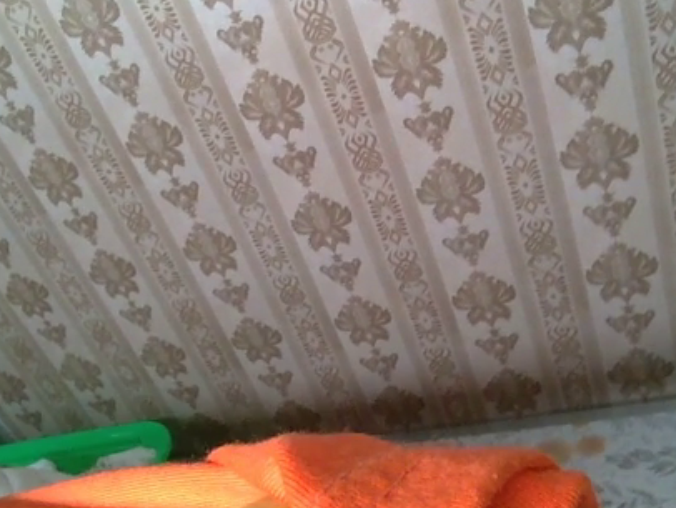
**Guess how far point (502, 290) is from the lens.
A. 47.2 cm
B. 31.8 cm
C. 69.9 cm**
C

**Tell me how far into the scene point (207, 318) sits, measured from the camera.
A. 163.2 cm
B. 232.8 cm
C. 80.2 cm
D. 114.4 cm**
C

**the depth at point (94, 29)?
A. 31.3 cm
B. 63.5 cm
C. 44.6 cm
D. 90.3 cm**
B

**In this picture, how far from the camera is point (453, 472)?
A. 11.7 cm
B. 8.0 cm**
B

